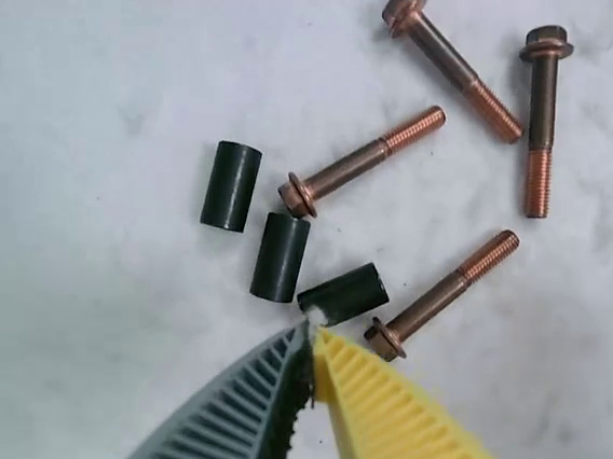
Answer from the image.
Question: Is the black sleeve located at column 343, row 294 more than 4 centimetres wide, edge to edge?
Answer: no

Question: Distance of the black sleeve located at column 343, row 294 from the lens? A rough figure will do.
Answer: approximately 0.18 metres

